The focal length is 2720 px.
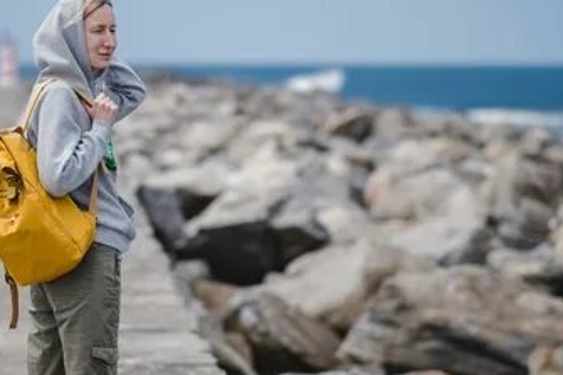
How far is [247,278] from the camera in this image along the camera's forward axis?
18.4 metres

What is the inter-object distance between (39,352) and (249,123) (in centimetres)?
3721

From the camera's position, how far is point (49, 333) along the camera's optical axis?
612 centimetres

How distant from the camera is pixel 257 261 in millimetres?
18369

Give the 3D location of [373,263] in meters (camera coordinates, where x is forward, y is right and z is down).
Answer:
(15.86, 0.54, 0.44)

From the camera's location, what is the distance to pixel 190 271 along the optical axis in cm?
1751

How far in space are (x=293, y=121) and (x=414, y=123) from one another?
3.16m

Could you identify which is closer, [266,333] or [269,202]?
[266,333]

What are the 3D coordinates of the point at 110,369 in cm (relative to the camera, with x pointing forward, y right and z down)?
(599, -38, 40)

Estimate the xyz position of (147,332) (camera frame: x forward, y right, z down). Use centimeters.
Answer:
(1141, -56, 61)

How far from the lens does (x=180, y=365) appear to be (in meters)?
10.3

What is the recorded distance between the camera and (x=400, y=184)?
82.2 ft

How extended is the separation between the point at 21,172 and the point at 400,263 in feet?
34.3

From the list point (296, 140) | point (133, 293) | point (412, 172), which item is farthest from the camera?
point (296, 140)

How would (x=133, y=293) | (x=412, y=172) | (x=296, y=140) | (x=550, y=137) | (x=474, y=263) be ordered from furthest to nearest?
1. (x=550, y=137)
2. (x=296, y=140)
3. (x=412, y=172)
4. (x=474, y=263)
5. (x=133, y=293)

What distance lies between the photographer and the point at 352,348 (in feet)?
44.3

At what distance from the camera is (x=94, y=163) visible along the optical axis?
5.82m

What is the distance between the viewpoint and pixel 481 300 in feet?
47.6

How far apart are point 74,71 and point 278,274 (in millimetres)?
11370

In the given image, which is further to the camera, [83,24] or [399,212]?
[399,212]

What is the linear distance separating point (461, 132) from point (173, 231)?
1140 inches

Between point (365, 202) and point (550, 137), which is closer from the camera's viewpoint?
point (365, 202)

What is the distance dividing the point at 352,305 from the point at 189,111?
121ft
